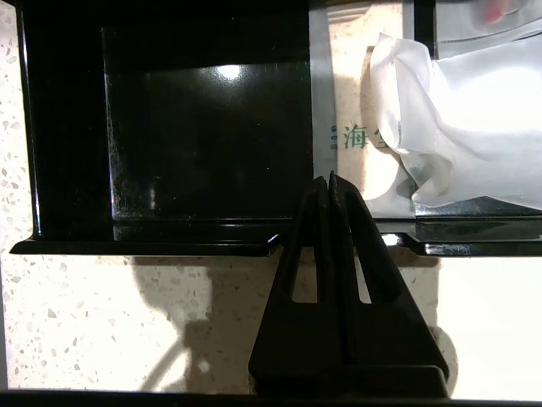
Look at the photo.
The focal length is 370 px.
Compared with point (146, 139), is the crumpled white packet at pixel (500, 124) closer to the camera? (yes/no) Yes.
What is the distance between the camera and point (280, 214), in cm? Approximately 17.0cm.
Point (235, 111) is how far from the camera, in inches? Approximately 6.7in.
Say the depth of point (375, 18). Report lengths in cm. Approximately 15.3cm.
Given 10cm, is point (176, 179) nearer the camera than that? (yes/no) No.
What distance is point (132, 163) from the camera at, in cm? Approximately 18.0cm.
